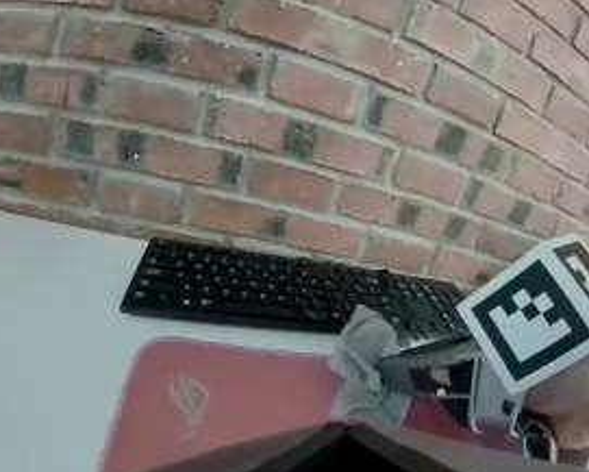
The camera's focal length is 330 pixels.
Give an estimate of the distance between the surface at (474,231) and the brick wall @ (305,1). -> 400mm.
Report the point-to-point distance between the surface at (183,38) and the surface at (318,423). -> 401mm.
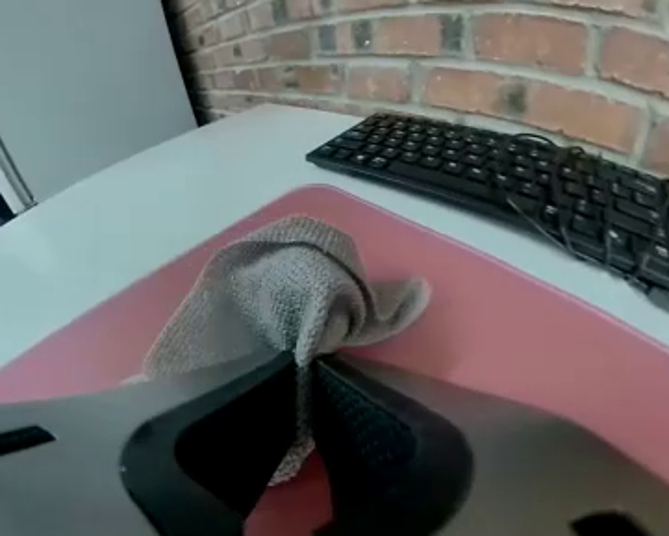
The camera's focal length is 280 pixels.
Give an estimate of the distance between the grey knitted cloth @ (280,288) and the surface at (351,273). -> 30mm.
Report the point-to-point distance between the surface at (278,177) and the surface at (542,336). -> 237mm.
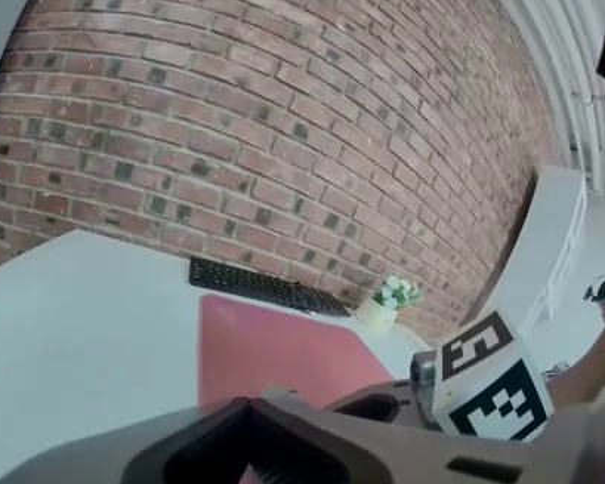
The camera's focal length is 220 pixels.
Give an estimate of the distance between the black keyboard @ (264,287) and the surface at (296,347). -> 183mm.
Report the point-to-point distance between the surface at (179,210) and the surface at (71,287). -> 316mm.
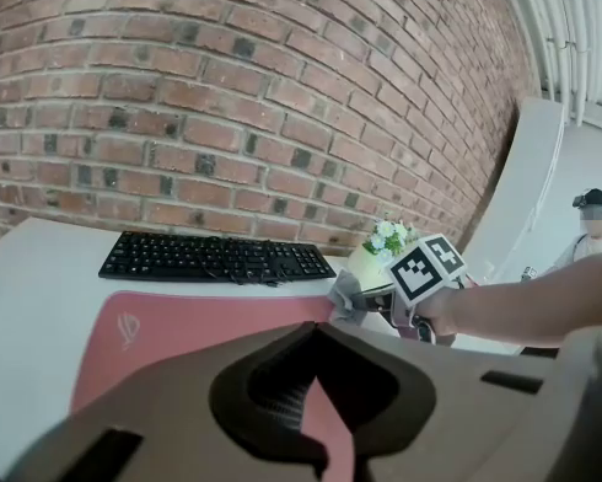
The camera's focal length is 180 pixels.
Give an estimate of the distance between the surface at (270,355) and the cloth @ (348,290). -> 294mm.
Report the point-to-point distance between the surface at (442,164) and the surface at (394,230). -> 469mm.
